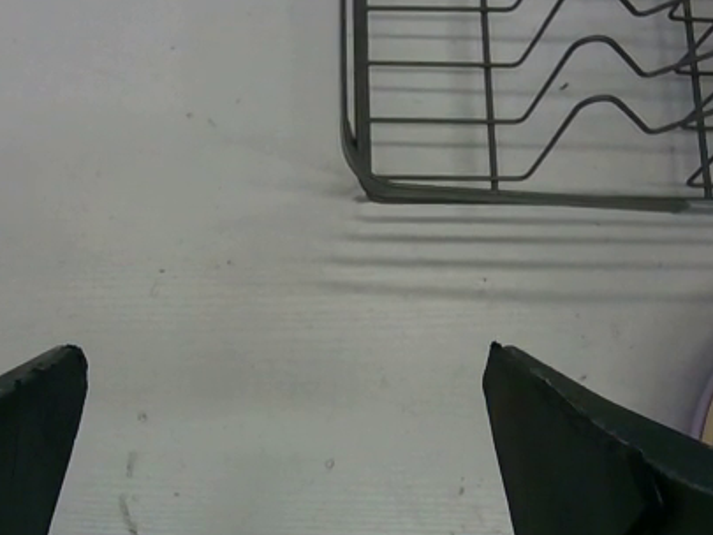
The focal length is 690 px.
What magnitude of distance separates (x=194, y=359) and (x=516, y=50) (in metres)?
0.24

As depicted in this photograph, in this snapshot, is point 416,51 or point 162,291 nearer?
point 162,291

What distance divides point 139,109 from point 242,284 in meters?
0.10

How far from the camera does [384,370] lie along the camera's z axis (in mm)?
339

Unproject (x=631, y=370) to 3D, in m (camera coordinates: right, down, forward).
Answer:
(0.138, 0.052, 0.353)

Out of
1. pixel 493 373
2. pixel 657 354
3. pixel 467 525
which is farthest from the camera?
pixel 657 354

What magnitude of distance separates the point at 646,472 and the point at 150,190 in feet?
0.97

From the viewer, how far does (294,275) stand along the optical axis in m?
0.34

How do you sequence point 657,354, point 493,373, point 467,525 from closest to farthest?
1. point 493,373
2. point 467,525
3. point 657,354

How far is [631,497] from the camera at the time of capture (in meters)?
0.09

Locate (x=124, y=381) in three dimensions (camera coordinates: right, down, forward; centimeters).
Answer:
(-11.2, 5.5, 32.3)

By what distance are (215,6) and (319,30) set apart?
0.186 ft

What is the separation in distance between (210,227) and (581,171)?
19.6cm

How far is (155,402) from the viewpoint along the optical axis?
323 mm

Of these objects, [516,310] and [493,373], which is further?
[516,310]

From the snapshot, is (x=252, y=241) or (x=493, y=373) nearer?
(x=493, y=373)

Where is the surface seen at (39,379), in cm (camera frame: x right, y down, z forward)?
(-5.9, 2.1, 12.4)

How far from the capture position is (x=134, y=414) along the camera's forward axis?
32.1cm

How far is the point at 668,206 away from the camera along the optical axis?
1.219 ft

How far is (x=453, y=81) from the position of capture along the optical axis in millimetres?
369

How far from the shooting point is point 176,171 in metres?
0.34

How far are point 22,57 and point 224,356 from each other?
0.19m

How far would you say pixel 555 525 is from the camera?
0.12 m
